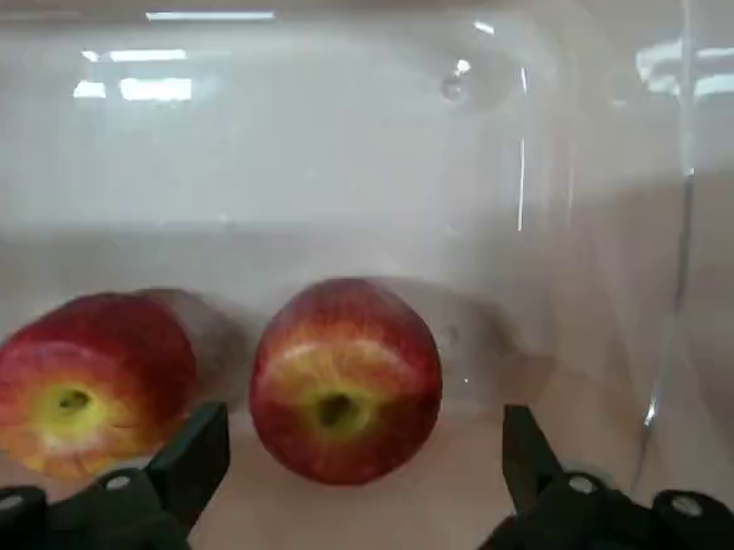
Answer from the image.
[request] The red apple at (x=346, y=389) — how far ahead of the fingertips along the approach axis? A rough figure will do. Reply in plain English.
[reply] Approximately 14 mm.
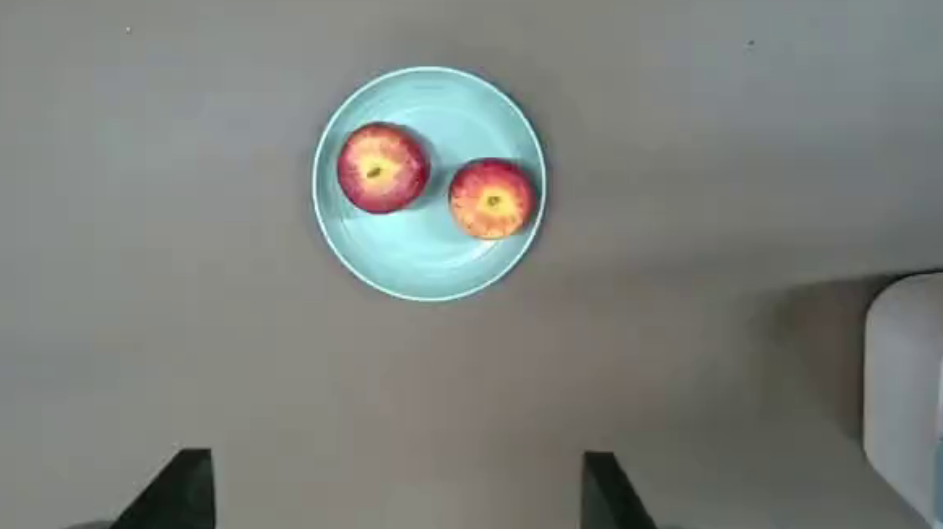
[request] The red apple at (x=383, y=166) — how far ahead of the fingertips along the approach axis? A rough figure will do. Reply in plain English.
[reply] Approximately 347 mm.
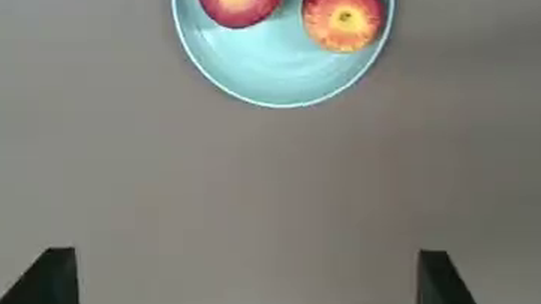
[request] The green plate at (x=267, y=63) — how far ahead of the fingertips along the approach axis? A rough figure will do. Reply in plain English.
[reply] Approximately 403 mm.
